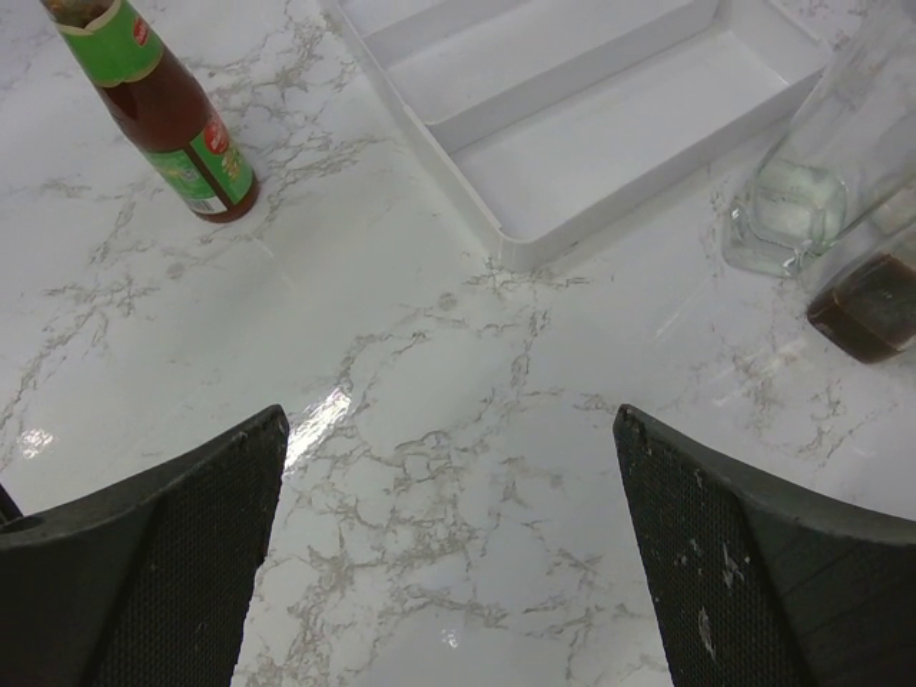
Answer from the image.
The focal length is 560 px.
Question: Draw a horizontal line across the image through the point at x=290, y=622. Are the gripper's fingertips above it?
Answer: Yes.

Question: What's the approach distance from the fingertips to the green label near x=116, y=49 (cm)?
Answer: 21 centimeters.

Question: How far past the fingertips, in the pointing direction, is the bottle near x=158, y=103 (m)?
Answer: 0.22 meters.

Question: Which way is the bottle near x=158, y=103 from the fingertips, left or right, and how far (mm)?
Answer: Left 159 millimeters.

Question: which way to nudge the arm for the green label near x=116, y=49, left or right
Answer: Left.

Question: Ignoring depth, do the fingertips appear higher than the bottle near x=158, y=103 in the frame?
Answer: No.

